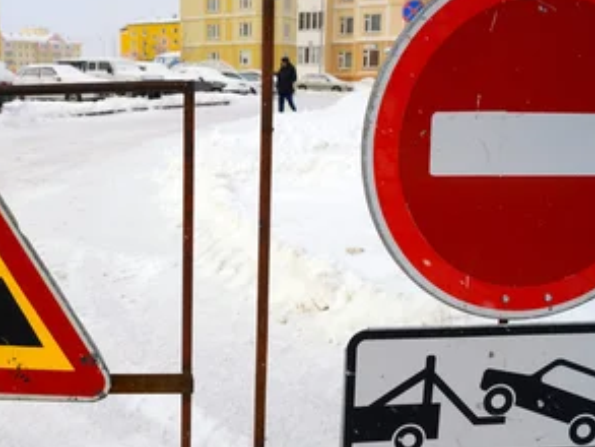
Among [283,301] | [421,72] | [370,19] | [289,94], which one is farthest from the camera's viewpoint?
[370,19]

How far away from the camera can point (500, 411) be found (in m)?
1.89

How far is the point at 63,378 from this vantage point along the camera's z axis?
1.68 m

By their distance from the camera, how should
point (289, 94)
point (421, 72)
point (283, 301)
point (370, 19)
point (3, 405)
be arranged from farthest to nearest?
point (370, 19)
point (289, 94)
point (283, 301)
point (3, 405)
point (421, 72)

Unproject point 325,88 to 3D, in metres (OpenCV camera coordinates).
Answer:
(1.60, -8.40, 44.60)

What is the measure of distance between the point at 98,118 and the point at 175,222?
14.5m

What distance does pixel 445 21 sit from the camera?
1.70 m

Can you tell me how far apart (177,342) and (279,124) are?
1105cm

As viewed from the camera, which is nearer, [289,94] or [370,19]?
[289,94]

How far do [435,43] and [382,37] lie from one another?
58.7 meters

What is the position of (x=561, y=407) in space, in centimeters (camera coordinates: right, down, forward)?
(68, 48, 193)

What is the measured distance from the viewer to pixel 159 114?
21529mm

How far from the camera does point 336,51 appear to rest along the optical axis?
201 feet

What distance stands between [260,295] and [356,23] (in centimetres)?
6049

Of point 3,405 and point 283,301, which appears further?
point 283,301

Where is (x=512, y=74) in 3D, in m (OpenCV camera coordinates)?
(0.49, -0.34, 1.74)

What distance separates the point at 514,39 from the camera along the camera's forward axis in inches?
68.4

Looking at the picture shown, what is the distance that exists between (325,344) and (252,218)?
7.21 feet

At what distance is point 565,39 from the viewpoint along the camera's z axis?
69.5 inches

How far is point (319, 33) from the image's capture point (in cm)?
6066

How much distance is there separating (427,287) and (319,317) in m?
2.48

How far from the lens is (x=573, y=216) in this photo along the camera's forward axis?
1.83 m

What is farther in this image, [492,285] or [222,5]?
[222,5]
